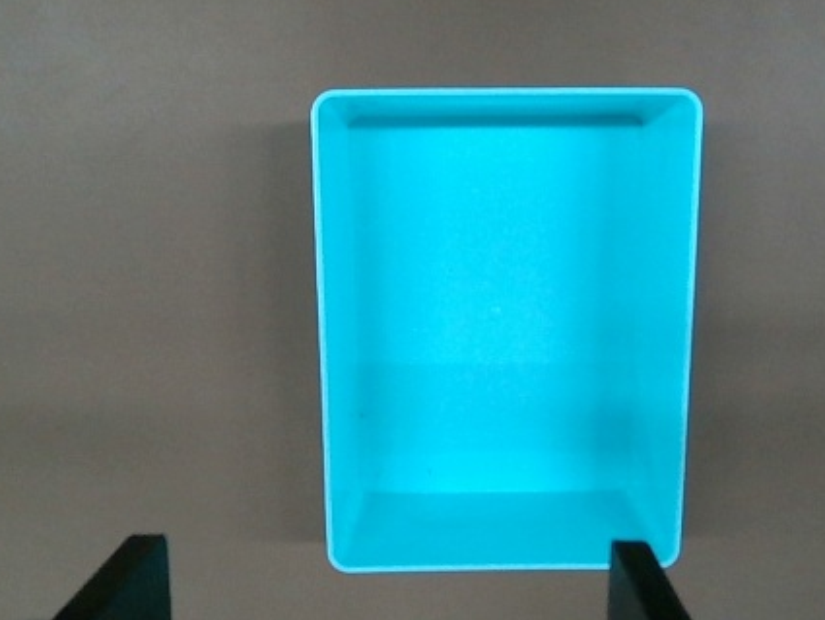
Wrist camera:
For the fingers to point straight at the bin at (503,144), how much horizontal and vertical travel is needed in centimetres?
right: 5.8, up: 11.5
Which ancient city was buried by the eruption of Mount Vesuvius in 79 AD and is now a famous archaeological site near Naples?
The city was Pompeii.
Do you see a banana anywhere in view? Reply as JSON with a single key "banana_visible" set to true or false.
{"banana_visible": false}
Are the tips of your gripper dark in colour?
Yes, they're black.
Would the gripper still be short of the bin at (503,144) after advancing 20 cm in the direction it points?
Yes.
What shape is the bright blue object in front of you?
It is a rectangle with rounded corners.
